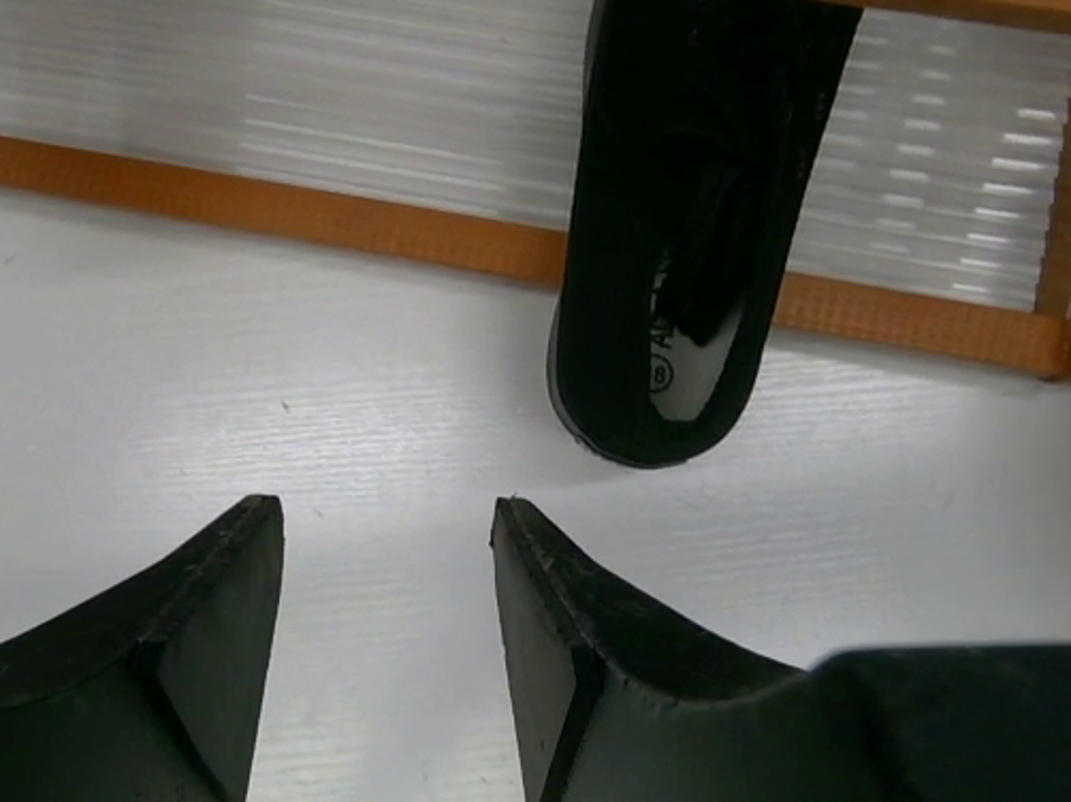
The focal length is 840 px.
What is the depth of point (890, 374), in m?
0.314
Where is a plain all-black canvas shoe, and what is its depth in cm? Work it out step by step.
Pixel: (713, 84)
Opposite edges: (573, 212), (791, 243)
Span in pixels = √((791 - 573)² + (243 - 212)²) = 220 px
Physical span ≈ 6.6 cm
Depth = focal length · physical span / span in pixels = 840 · 6.6 / 220 = 25.2 cm
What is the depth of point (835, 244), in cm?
31.5
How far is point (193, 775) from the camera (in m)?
0.095
